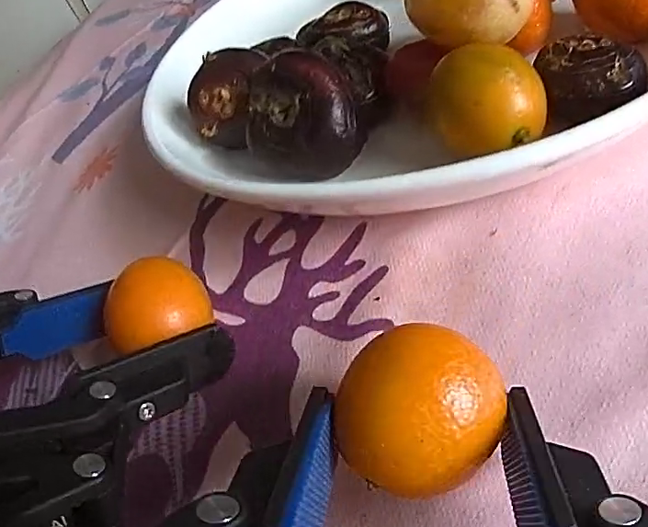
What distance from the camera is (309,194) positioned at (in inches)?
6.03

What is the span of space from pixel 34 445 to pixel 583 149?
0.499 feet

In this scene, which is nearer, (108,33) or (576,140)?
(576,140)

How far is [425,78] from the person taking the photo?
184 mm

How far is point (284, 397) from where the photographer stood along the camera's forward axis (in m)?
0.16

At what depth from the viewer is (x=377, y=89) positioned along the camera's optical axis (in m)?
0.20

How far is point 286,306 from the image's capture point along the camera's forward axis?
183mm

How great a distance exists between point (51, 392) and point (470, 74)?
0.616ft

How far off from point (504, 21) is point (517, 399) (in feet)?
0.38

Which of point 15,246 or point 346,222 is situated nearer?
point 346,222

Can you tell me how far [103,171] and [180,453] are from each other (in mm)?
185

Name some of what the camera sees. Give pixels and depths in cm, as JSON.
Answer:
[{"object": "round orange", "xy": [420, 409], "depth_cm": 10.2}]

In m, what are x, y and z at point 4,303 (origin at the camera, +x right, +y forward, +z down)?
(-0.109, 0.169, 0.013)

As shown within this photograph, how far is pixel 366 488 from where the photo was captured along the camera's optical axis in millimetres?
135

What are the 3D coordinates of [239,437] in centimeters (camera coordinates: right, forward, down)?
(-2.5, 15.8, 5.0)

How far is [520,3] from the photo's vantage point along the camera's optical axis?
0.510 feet

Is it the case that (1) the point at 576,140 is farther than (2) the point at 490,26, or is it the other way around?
(2) the point at 490,26

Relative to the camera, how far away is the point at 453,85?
0.523 feet
